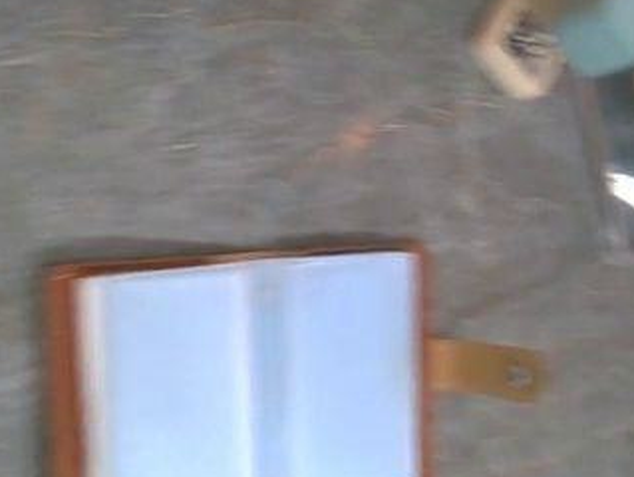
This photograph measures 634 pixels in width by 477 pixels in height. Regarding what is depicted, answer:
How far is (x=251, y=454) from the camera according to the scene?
0.276m

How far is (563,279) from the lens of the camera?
382mm

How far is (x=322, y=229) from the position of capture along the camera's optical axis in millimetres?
303

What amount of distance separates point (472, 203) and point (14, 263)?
0.641 feet

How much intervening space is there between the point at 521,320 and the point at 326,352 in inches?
4.61

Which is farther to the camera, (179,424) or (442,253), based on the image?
(442,253)

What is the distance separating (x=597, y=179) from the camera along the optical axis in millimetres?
392

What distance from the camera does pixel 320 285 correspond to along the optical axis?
29.2 centimetres

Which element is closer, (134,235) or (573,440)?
(134,235)

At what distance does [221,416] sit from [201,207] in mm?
73

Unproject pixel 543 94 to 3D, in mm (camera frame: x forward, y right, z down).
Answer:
(369, 106, -67)

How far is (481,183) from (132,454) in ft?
0.625

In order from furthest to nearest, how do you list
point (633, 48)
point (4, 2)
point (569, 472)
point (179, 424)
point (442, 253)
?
point (569, 472), point (442, 253), point (633, 48), point (179, 424), point (4, 2)

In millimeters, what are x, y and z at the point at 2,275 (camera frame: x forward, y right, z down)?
(237, -97, 11)

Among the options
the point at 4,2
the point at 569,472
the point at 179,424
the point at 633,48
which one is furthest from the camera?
the point at 569,472

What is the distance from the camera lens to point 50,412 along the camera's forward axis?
0.246 metres

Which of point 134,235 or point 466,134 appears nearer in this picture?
point 134,235

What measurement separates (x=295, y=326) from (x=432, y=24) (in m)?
0.142

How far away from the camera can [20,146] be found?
23.8 centimetres

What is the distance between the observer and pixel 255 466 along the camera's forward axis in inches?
10.93

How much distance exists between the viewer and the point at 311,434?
29.0 cm

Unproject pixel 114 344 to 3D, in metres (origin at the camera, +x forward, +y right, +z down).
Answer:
(0.248, -0.065, 0.034)

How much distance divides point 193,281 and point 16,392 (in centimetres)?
6.6
